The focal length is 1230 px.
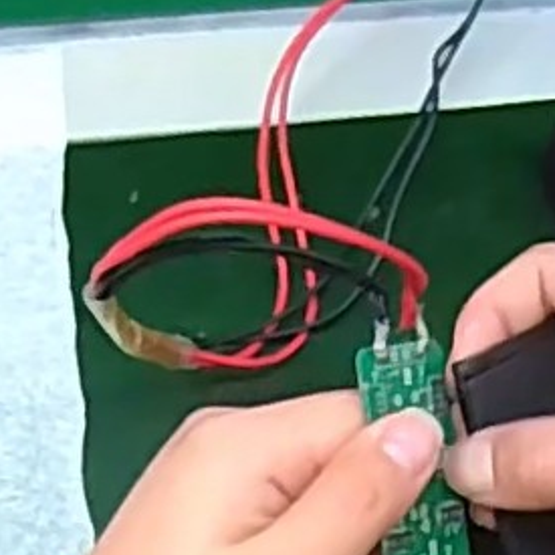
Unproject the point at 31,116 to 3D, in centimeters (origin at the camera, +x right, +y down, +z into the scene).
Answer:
(-7.8, -5.1, 39.8)

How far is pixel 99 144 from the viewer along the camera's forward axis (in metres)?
0.395

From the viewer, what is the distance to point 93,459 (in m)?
0.336

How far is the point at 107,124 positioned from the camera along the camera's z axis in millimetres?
398

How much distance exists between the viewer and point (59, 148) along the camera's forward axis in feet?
1.292

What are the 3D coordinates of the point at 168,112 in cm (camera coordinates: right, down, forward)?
(-3.5, -5.3, 40.3)

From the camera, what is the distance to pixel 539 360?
29.3 centimetres

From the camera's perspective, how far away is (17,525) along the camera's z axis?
326 millimetres

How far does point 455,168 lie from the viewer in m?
0.388

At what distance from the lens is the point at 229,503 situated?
0.254m

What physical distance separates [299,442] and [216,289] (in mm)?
109

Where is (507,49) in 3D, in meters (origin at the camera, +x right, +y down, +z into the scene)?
(0.076, -0.075, 0.412)

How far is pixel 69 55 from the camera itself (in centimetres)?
40.7
